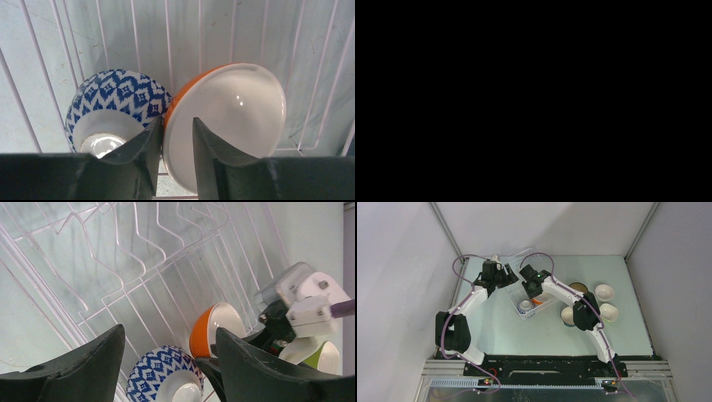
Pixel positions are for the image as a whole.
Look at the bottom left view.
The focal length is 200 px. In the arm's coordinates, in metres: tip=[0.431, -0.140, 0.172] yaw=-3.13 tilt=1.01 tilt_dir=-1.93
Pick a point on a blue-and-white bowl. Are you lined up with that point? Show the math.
Blue-and-white bowl: pixel (159, 376)
Where the gripper would land if lowered straight down: (113, 324)
Error right in the image: about 0.041 m
Error up in the image: about -0.064 m
Image right, in the arm's axes = (cos(yaw), sin(yaw)) = (cos(-3.13), sin(-3.13)) = (-1.000, -0.012)
Image up, in the arm's axes = (-sin(yaw), cos(yaw)) = (0.012, -1.000)
Move = error right * image right + error up * image up = 0.041 * (-1.000, -0.012) + (-0.064) * (0.012, -1.000) = (-0.042, 0.064) m
Target = tip + move = (0.431, -0.140) + (-0.042, 0.064) = (0.389, -0.076) m
Distance to move = sqrt((-0.042)^2 + 0.064^2) = 0.077 m
Lined up (within 0.02 m)? 0.077 >= 0.02, so no
